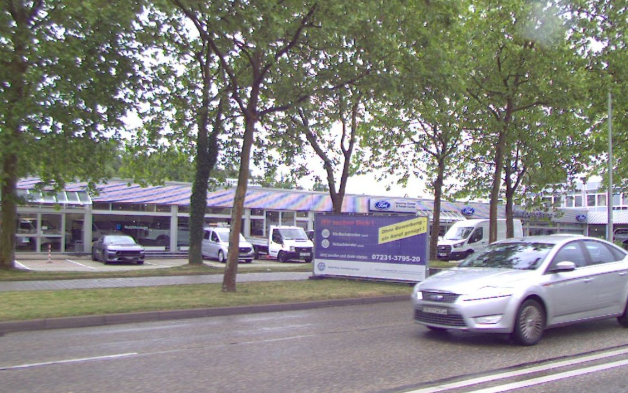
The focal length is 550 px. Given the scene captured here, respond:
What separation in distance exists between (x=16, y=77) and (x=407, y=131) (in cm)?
1887

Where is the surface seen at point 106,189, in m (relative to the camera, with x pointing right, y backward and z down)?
(-11.79, -30.86, -0.39)

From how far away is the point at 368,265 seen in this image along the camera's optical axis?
51.8ft

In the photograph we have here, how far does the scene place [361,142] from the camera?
26040 millimetres

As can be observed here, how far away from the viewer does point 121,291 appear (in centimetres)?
1201

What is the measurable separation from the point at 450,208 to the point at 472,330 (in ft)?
129

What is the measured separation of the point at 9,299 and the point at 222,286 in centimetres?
458

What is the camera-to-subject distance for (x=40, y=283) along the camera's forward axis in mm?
13146

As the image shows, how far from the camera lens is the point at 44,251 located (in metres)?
28.6

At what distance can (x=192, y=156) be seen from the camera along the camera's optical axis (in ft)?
71.5

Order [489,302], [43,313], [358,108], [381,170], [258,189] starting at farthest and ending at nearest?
[258,189]
[381,170]
[358,108]
[43,313]
[489,302]

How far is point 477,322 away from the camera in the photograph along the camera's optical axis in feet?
29.6

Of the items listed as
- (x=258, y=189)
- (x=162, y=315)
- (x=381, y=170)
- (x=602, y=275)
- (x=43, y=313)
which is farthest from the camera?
(x=258, y=189)

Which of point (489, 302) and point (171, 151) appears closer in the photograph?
point (489, 302)

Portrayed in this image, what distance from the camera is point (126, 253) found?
83.2 feet

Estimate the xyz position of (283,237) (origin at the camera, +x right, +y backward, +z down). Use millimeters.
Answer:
(-1706, -30385, 2171)

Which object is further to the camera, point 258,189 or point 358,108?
point 258,189

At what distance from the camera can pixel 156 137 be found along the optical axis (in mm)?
20160

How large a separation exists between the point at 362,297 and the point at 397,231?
2.90m

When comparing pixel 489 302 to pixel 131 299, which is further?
pixel 131 299

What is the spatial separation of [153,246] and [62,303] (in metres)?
22.9

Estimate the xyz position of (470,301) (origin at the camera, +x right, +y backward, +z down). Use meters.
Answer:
(2.33, -8.19, 1.51)

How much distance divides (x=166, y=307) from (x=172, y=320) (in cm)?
70
